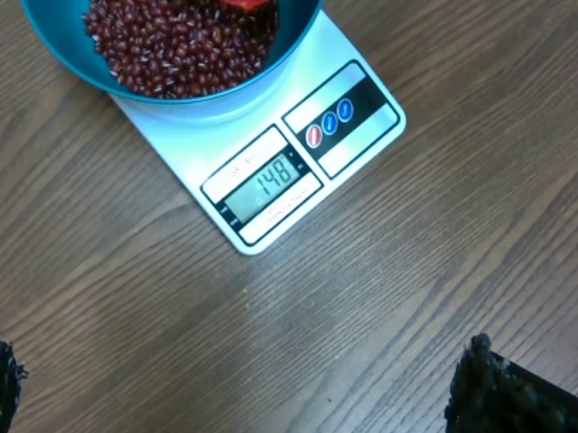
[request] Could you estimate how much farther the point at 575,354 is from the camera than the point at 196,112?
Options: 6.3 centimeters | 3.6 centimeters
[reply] 6.3 centimeters
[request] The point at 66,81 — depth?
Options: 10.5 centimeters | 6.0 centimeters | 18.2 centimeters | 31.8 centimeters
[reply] 31.8 centimeters
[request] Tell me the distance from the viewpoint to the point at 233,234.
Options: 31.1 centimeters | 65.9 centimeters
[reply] 31.1 centimeters
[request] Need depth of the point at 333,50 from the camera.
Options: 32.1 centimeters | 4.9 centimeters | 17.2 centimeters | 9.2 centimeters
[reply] 32.1 centimeters
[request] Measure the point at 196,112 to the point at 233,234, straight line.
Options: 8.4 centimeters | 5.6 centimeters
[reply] 8.4 centimeters
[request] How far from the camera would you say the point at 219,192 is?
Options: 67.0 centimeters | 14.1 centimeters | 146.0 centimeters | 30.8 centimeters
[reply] 30.8 centimeters
